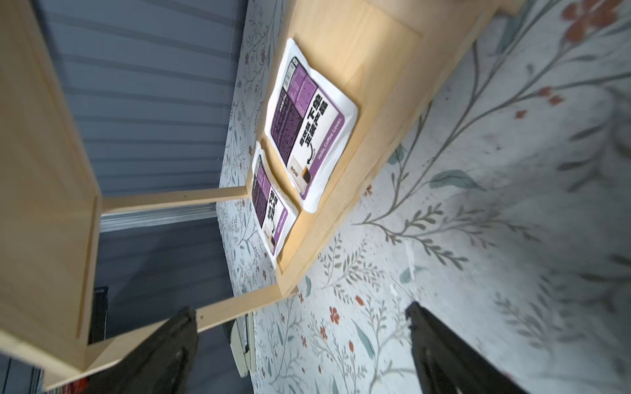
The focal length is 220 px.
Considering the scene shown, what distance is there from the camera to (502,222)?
4.29 inches

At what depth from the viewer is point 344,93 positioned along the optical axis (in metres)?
0.167

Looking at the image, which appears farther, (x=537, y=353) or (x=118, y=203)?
(x=118, y=203)

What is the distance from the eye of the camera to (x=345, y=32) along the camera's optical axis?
161 mm

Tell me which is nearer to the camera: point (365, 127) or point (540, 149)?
point (540, 149)

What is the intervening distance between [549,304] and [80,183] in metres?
0.361

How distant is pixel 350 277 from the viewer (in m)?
0.208

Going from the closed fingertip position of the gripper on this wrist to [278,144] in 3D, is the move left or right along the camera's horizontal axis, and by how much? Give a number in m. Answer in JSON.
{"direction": "left", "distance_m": 0.032}

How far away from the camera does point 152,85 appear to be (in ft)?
1.481

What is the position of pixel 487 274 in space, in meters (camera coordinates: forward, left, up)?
(0.116, -0.095, -0.040)

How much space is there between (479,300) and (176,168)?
2.317 feet

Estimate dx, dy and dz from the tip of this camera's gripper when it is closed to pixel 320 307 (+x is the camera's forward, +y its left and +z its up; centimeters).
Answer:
(15.8, -1.6, -7.2)

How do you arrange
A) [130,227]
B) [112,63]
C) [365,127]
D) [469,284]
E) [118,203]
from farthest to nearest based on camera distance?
[130,227] > [112,63] > [118,203] > [365,127] > [469,284]

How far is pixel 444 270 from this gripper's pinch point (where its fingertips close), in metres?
0.092

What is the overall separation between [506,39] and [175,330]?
18.2cm

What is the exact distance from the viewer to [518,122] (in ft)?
0.333

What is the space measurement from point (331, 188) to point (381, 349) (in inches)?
5.11

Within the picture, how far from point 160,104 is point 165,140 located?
98 millimetres

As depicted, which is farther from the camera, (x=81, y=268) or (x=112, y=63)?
(x=112, y=63)

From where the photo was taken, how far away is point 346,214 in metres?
0.179

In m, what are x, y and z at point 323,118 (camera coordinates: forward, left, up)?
(0.182, -0.014, 0.058)

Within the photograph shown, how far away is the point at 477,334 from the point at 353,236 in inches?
4.00

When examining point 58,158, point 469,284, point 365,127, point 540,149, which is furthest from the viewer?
point 58,158

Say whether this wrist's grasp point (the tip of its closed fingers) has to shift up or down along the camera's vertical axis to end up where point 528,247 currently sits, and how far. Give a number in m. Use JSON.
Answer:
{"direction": "up", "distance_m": 0.027}

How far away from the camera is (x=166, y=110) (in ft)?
1.645

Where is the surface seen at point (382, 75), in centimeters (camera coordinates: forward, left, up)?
(13.6, -4.7, 6.8)

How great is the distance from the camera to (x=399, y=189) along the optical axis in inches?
6.20
